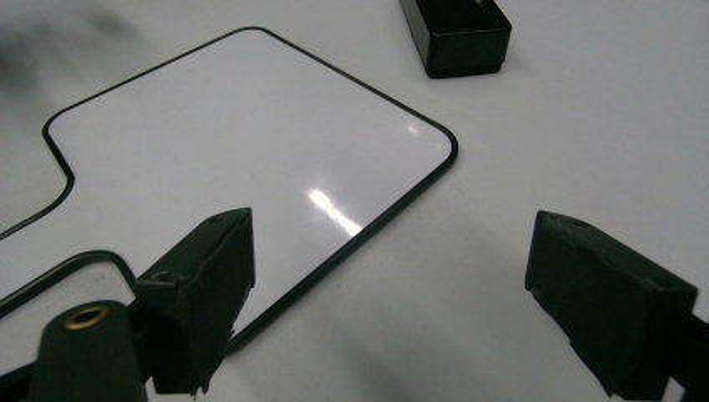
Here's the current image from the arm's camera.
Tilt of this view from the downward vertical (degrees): 38
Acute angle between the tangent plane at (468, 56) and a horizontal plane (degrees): 85
